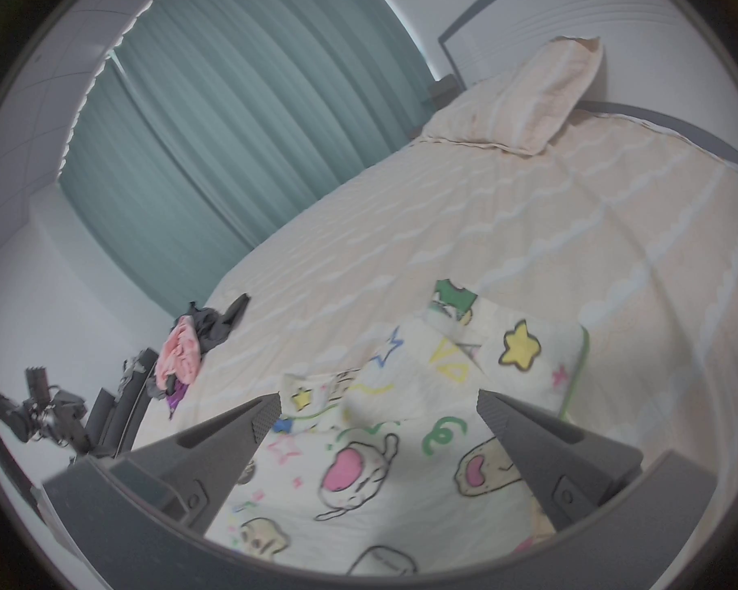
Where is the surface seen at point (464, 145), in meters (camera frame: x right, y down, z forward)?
(0.251, -0.394, 0.450)

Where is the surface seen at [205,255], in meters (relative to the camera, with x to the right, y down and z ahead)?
(-1.437, -0.344, 1.545)

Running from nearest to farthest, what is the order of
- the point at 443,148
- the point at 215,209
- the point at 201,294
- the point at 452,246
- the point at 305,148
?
the point at 452,246, the point at 443,148, the point at 305,148, the point at 215,209, the point at 201,294

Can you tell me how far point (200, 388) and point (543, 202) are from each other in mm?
669

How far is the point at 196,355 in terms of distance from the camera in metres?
0.455

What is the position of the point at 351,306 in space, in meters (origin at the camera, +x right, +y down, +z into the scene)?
(-0.022, 0.014, 0.254)

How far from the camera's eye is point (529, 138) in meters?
0.269

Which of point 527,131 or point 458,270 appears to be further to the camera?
point 527,131

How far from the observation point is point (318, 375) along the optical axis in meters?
0.204

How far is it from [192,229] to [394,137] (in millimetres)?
1729

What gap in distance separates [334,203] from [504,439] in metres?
0.848

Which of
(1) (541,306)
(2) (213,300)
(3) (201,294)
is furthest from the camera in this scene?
(3) (201,294)

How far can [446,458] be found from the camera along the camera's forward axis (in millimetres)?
78

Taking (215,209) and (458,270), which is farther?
(215,209)

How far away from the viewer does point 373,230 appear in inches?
14.69

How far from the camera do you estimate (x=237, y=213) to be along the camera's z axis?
138.1 cm

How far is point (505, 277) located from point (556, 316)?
0.055 m

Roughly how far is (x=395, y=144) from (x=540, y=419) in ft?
5.247

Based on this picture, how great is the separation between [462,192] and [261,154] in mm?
1453

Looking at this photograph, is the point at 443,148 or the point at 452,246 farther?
the point at 443,148

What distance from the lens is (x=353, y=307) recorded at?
9.83 inches

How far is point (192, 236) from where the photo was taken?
1427 millimetres

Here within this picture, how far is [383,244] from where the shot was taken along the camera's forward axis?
0.314 meters
